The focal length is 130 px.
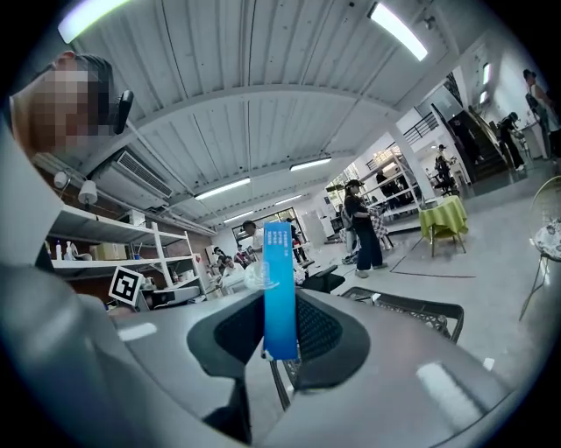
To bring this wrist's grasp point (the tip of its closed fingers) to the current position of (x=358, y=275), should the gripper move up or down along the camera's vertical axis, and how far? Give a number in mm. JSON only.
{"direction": "down", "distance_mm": 829}

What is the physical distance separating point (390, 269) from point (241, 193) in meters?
4.125

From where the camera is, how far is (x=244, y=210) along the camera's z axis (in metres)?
4.864

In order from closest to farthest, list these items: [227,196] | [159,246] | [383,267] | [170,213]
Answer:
[159,246] → [383,267] → [170,213] → [227,196]

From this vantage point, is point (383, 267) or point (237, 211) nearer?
point (383, 267)

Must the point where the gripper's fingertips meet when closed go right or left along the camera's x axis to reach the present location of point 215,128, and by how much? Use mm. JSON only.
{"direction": "left", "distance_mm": 922}

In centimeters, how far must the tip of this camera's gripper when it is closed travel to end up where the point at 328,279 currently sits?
130.4

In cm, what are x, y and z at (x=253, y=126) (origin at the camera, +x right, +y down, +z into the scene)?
(-41.7, -156.2, 179.4)

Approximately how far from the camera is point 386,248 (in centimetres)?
243.6

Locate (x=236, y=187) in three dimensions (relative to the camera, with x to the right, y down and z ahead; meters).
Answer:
(-1.219, -1.026, 3.501)

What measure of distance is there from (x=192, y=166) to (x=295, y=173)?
2983 mm

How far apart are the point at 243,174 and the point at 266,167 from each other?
59.6 centimetres

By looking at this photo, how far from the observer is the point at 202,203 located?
3.427 metres

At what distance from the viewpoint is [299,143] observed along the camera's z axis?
103.13 inches

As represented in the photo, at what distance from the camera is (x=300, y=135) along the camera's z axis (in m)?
2.372

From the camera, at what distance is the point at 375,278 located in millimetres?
1707

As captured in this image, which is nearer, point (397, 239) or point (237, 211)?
point (397, 239)

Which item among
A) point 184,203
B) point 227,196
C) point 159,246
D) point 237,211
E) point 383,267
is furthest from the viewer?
point 237,211

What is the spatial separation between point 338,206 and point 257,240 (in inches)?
178.72

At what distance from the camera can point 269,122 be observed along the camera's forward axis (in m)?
1.833

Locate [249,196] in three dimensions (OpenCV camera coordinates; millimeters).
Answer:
(-1054, -965, 4419)

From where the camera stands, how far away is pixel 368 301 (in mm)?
486

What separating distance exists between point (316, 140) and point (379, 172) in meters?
2.222

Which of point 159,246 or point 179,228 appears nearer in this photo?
point 159,246

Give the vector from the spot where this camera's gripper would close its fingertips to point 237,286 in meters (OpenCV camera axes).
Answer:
(-0.639, 0.886, 1.722)

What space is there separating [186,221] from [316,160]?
3773mm

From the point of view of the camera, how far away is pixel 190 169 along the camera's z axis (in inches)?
81.60
